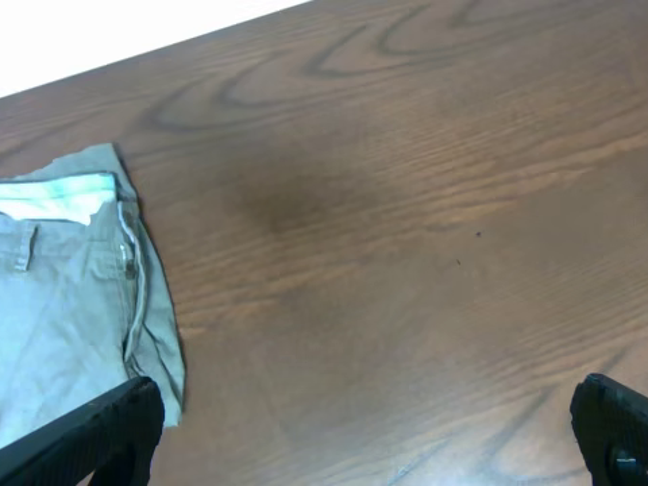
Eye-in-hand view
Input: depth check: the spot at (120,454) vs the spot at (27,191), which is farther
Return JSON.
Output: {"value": "spot at (27,191)"}
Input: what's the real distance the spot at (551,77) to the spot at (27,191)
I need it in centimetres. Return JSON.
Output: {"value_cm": 59.0}
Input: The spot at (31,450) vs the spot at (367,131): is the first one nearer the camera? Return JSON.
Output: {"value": true}
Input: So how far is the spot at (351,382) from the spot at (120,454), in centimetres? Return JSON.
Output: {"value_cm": 34.4}
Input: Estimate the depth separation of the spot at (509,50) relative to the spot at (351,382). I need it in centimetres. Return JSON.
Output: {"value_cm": 11.1}
